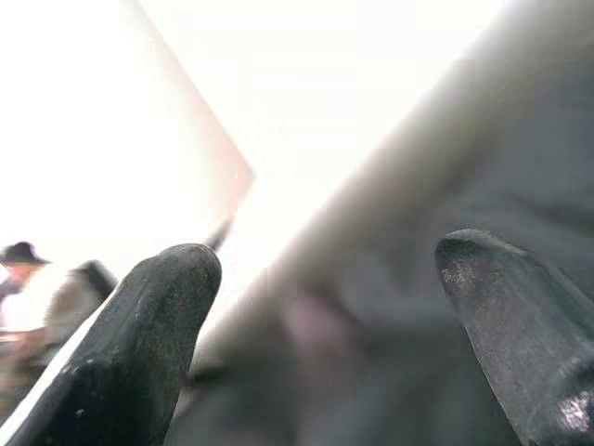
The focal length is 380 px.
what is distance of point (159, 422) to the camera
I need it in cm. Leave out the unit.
6.8
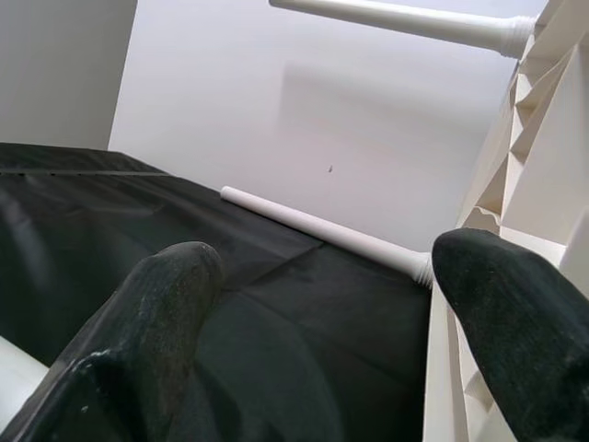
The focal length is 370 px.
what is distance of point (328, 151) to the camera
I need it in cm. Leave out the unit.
66.1
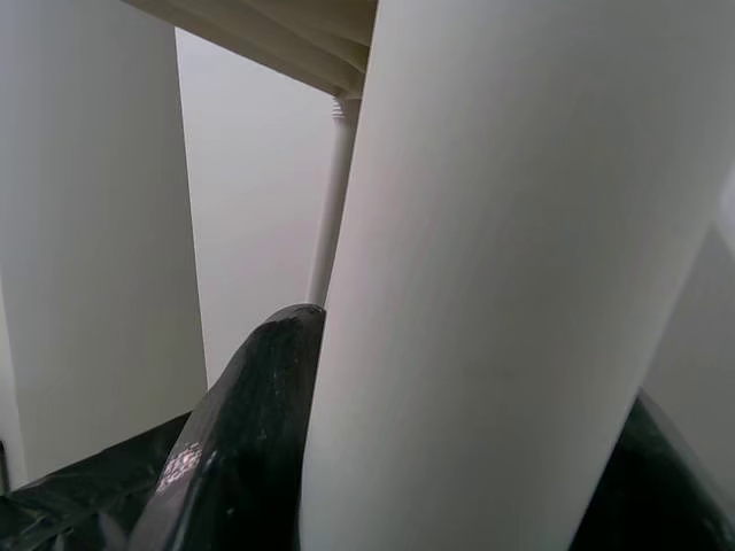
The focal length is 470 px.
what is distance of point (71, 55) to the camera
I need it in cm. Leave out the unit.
80.4
